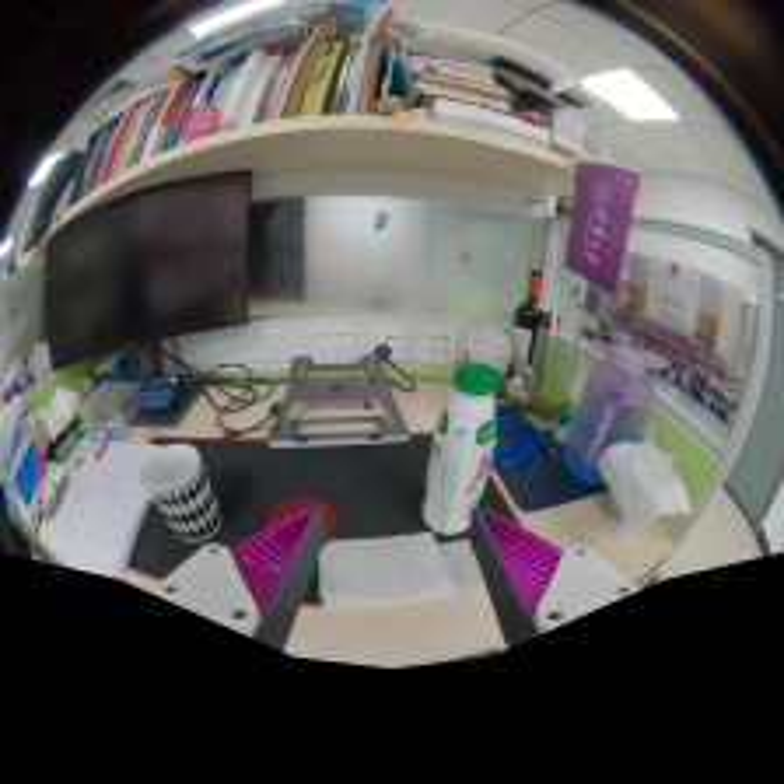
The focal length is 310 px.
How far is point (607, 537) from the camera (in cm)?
28.4
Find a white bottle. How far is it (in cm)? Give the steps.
Pixel: (460, 456)
Edges: (431, 441), (492, 457)
Span in pixels = √((492 − 431)² + (457 − 441)²) = 63 px
Real span ≈ 6.0 cm
Depth = focal length × real span / span in pixels = 310 × 6.0 / 63 = 29.5 cm
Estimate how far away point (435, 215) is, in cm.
58.9
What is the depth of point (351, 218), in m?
0.572
